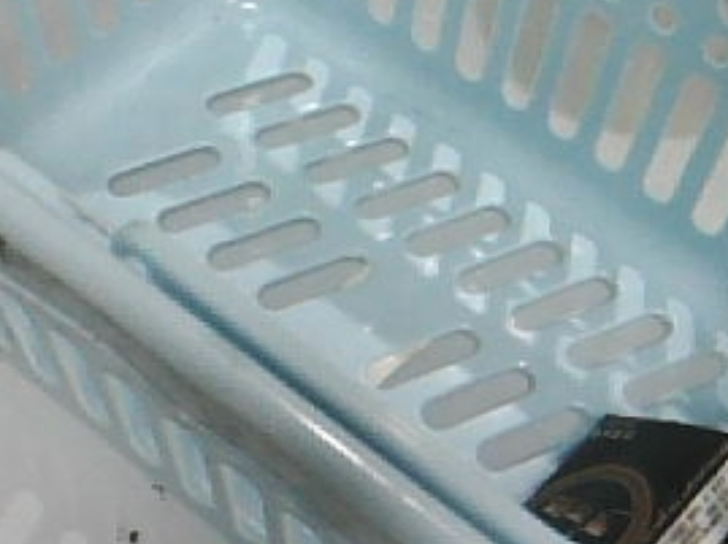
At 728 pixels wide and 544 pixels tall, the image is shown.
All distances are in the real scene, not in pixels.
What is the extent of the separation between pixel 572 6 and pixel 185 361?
23.2 centimetres

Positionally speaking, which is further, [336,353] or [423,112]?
[423,112]

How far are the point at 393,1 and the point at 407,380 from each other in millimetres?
131

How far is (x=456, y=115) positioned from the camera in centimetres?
46.3

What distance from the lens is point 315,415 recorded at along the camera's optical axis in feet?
0.669

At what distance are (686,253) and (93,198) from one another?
194mm

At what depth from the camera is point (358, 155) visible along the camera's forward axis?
0.459 meters

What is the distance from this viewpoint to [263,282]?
427mm

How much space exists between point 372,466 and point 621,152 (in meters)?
0.249

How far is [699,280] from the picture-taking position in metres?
0.431

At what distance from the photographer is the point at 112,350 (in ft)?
0.730

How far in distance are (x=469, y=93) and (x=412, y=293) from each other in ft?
0.248

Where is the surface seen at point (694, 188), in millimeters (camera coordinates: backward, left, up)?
(-413, -103, 26)

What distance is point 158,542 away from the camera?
385 mm

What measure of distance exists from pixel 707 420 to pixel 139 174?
0.201 m

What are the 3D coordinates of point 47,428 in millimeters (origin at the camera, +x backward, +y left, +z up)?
(-403, 95, -47)

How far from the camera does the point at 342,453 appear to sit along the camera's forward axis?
7.90 inches

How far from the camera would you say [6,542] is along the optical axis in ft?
1.257

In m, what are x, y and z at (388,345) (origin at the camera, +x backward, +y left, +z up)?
(-0.418, -0.008, -0.023)

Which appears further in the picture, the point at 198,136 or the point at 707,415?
the point at 198,136

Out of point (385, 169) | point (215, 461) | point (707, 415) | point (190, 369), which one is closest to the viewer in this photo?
point (190, 369)

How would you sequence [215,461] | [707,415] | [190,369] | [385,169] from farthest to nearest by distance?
[385,169] → [707,415] → [215,461] → [190,369]

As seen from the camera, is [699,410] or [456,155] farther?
[456,155]
